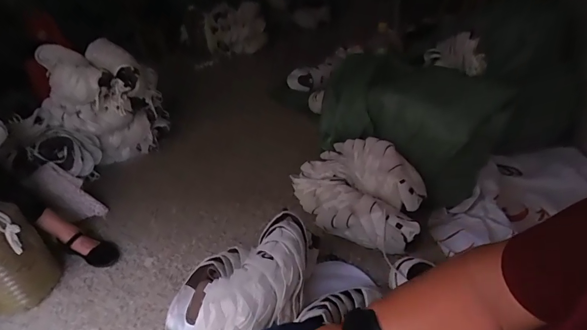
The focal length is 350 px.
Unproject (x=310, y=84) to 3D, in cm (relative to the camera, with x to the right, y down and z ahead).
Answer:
(10.1, -47.8, 207.7)

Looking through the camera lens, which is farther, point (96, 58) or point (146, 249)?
point (96, 58)

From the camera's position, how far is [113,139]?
5.249ft

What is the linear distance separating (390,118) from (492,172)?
37.4cm

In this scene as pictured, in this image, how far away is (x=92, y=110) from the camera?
1.50 m

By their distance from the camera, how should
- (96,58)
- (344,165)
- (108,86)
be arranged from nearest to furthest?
(344,165)
(108,86)
(96,58)

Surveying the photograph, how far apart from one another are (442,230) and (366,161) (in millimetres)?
305

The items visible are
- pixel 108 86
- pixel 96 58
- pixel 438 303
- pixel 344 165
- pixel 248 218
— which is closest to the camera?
pixel 438 303

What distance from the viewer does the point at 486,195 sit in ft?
3.54

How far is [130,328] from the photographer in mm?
958

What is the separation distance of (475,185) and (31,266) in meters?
1.36

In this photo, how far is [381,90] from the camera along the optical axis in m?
1.04

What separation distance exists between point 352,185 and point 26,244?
0.98m

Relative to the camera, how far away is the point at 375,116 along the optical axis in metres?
1.11

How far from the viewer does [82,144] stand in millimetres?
1435

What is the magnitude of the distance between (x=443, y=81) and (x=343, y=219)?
53.3 centimetres

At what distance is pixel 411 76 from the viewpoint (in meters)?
1.09

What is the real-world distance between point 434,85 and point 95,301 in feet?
3.95

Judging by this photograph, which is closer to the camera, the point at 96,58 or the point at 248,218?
the point at 248,218

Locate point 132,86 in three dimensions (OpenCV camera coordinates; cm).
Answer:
(-73.4, -36.0, 159.2)

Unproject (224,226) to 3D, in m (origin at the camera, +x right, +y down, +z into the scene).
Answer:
(-0.261, 0.233, 1.320)

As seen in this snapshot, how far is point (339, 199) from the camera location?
3.581 ft
